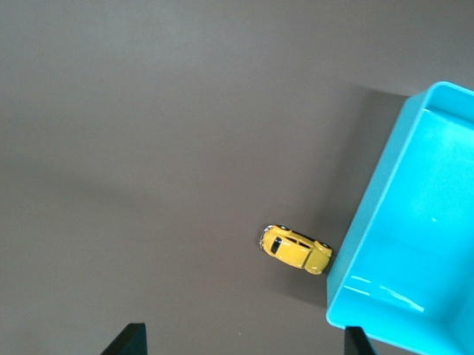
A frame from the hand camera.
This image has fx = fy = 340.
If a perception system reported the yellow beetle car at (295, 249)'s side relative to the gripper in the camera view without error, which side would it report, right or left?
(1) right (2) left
(1)
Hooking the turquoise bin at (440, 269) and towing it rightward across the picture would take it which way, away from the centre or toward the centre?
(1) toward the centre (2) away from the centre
(2)
